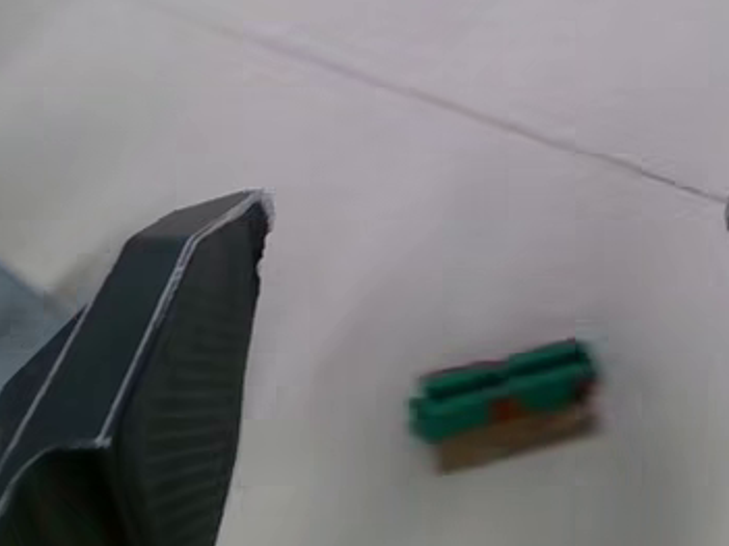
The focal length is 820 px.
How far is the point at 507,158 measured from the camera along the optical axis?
264mm

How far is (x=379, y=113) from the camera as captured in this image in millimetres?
291

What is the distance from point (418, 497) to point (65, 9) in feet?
0.936

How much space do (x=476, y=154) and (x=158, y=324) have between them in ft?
0.694

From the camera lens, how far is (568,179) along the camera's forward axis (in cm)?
25.4

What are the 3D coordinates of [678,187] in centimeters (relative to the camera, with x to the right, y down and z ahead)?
(9.5, -2.5, 24.0)

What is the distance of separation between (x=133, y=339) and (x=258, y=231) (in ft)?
0.121

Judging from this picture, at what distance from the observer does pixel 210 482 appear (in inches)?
3.16

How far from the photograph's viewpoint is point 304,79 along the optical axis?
31.0cm

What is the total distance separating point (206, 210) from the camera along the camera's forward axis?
98 millimetres

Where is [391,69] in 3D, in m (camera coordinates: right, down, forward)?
(0.010, -0.077, 0.305)

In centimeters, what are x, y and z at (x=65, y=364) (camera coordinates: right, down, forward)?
(-2.3, 0.7, 6.7)

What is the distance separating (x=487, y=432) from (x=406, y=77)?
14.7 centimetres

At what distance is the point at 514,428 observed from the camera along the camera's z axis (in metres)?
0.203

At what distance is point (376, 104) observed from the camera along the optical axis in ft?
0.964

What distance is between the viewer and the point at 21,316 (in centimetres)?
19.4

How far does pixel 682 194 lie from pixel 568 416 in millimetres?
83

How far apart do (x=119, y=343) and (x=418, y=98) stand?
0.238 m
